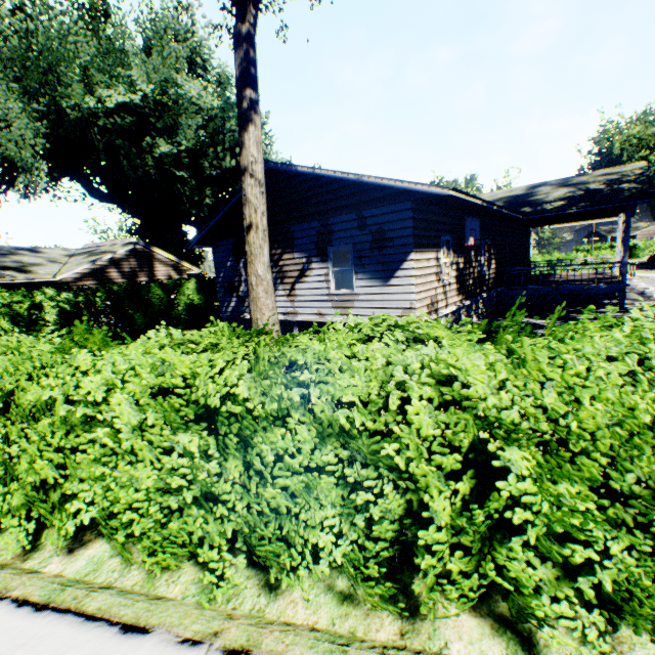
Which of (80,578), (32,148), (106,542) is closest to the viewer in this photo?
(80,578)

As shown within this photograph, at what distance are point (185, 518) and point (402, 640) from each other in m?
2.02

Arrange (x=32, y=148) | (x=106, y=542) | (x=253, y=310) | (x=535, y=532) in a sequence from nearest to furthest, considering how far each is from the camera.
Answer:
(x=535, y=532) < (x=106, y=542) < (x=253, y=310) < (x=32, y=148)

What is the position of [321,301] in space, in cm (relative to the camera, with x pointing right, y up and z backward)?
(-20, 95, -1186)

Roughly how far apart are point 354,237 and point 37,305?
13.0m

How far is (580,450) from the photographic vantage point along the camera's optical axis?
2236 millimetres

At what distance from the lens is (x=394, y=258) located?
32.0 feet

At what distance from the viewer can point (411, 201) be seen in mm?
9117

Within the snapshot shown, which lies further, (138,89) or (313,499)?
(138,89)

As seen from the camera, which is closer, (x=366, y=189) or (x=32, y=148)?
(x=366, y=189)

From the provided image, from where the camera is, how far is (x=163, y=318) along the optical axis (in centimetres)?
1789

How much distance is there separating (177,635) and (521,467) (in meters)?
2.92

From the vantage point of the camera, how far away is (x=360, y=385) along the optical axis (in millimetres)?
2369

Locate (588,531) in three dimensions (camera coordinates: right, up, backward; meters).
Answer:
(1.66, -1.29, -2.07)

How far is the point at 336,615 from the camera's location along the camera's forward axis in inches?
107

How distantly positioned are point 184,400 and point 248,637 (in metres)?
1.91

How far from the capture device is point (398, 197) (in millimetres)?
9305

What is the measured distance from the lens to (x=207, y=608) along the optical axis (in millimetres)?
2701

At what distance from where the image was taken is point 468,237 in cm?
1194

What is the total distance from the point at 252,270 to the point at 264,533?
6.81 m

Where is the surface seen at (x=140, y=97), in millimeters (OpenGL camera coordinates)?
(-11175, 13746, -19594)

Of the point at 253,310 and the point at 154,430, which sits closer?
the point at 154,430

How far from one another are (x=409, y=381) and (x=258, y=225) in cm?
714
